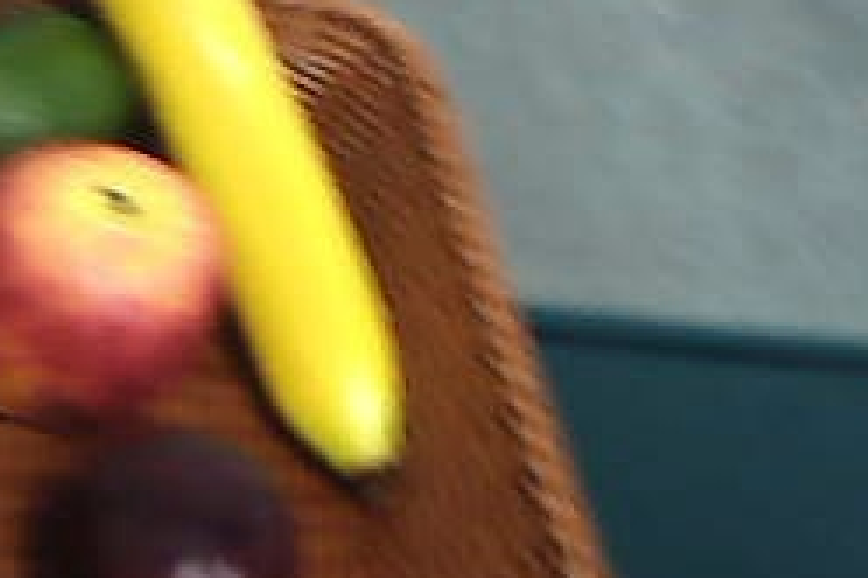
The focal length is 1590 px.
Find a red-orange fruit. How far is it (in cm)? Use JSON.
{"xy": [78, 278], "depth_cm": 37.7}
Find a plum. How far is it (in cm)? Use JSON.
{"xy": [169, 562], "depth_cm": 34.2}
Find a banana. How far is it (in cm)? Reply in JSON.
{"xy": [243, 131], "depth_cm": 43.8}
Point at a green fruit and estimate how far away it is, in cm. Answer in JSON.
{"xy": [1, 103], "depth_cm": 42.5}
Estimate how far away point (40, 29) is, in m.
0.44
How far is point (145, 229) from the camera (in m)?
0.39
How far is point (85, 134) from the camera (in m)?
0.44
